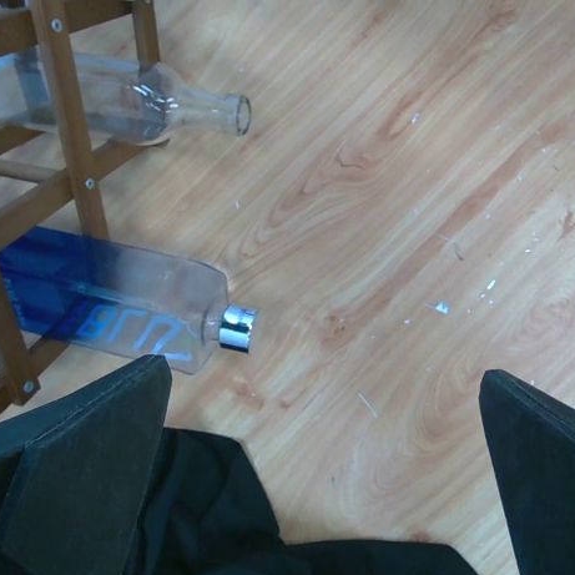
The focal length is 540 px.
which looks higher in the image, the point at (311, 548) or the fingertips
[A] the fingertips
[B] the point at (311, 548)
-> [A] the fingertips
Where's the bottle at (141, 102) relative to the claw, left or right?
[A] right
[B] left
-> [B] left
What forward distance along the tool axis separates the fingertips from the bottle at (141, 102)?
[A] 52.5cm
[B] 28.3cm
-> [B] 28.3cm
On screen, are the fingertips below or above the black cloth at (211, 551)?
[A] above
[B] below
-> [A] above
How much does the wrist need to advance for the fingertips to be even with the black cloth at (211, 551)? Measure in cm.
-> 2.6cm
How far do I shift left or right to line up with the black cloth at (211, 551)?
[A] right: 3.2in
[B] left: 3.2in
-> [B] left: 3.2in
